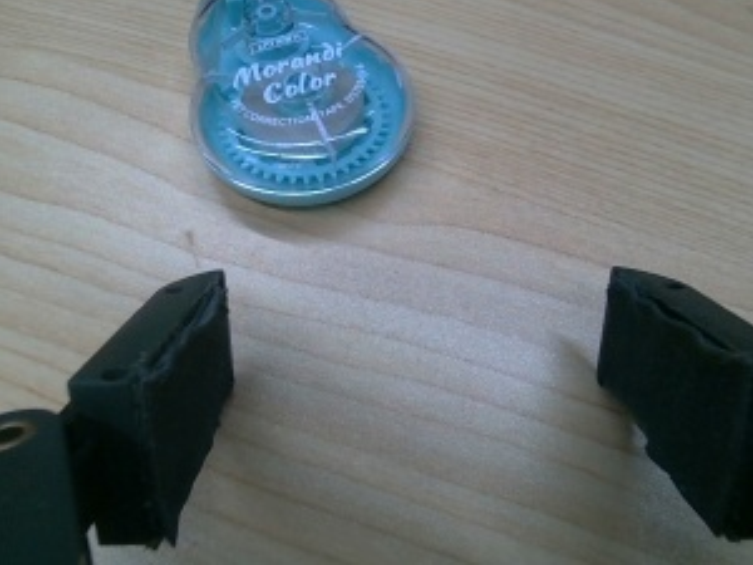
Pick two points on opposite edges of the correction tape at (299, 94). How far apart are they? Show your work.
Actual size ≈ 5.1 cm
Edge pixels: (197, 85), (405, 85)
Apparent size = 405 − 197 = 208 px
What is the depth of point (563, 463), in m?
0.098
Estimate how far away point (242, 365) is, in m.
0.107
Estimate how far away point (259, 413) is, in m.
0.102
